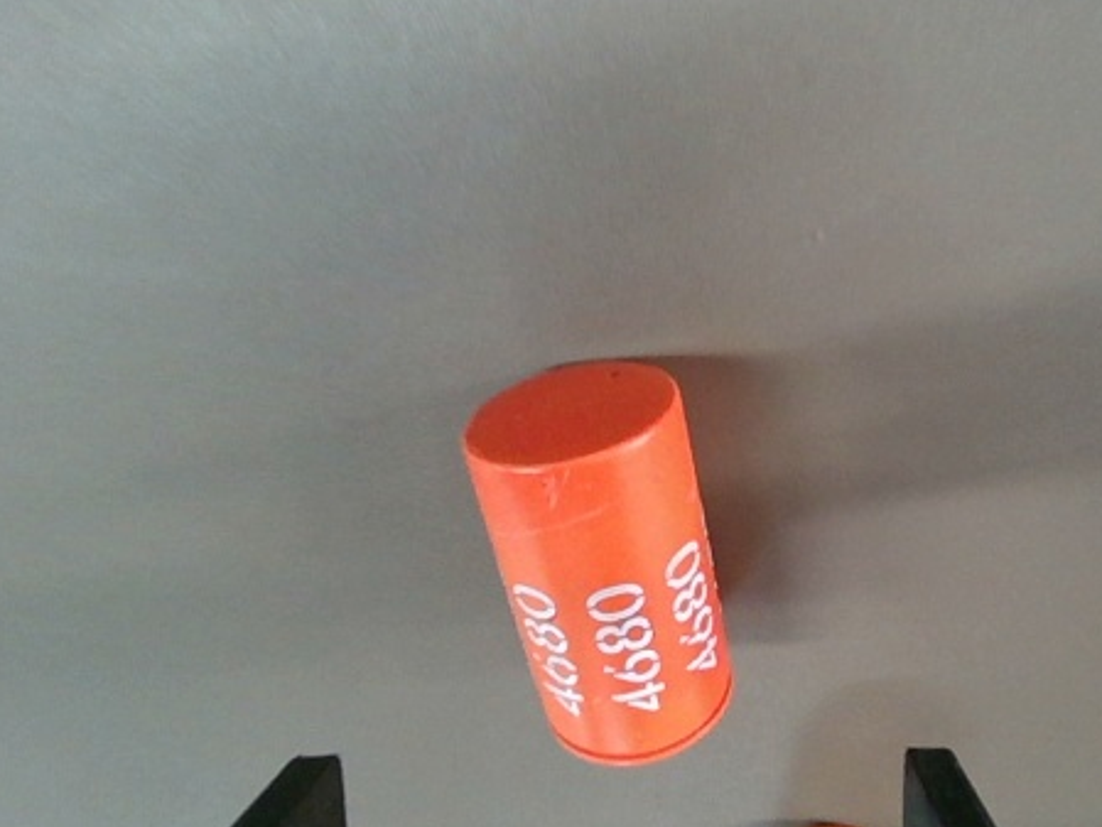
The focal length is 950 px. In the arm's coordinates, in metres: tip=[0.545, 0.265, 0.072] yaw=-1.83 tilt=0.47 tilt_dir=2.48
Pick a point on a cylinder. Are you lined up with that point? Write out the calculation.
Cylinder: pixel (604, 563)
Going straight down, the gripper lands at: (679, 610)
Gap right in the image ~ -0.013 m
Gap up in the image ~ 0.016 m
Image right, in the arm's axes = (cos(yaw), sin(yaw)) = (cos(-1.83), sin(-1.83)) = (-0.256, -0.967)
Image up, in the arm's axes = (-sin(yaw), cos(yaw)) = (0.967, -0.256)
Move = gap right * image right + gap up * image up = -0.013 * (-0.256, -0.967) + 0.016 * (0.967, -0.256) = (0.019, 0.008) m
New position = tip + move = (0.545, 0.265) + (0.019, 0.008) = (0.564, 0.273) m
Length of the move = sqrt(0.019**2 + 0.008**2) = 0.021 m
Lined up (within 0.02 m)? 0.021 >= 0.02, so no
